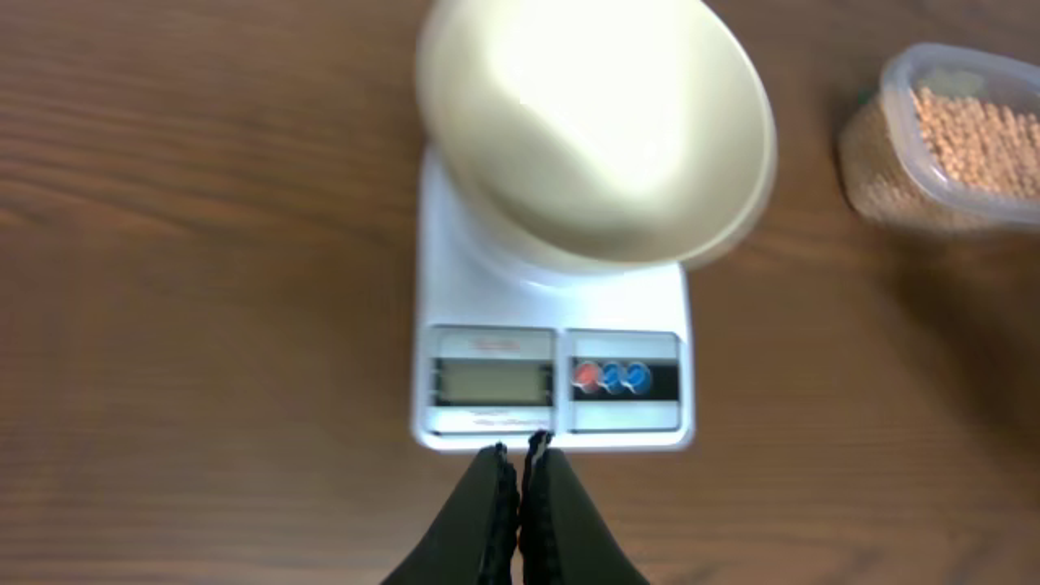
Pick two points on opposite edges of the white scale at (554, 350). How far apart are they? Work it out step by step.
Real span ≈ 15.5 cm
Opposite edges: (418, 300), (688, 308)
Span in pixels = √((688 − 418)² + (308 − 300)²) = 270 px
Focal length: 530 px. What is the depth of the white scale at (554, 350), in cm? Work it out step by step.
Distance from the camera = focal length × real span ÷ span in pixels = 530 × 15.5 ÷ 270 = 30.4 cm
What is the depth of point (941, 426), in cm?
35.3
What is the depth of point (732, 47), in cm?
26.6
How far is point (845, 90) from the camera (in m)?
0.42
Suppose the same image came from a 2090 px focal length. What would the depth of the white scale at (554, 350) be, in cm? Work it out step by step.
Distance from the camera = focal length × real span ÷ span in pixels = 2090 × 15.5 ÷ 270 = 120.0 cm
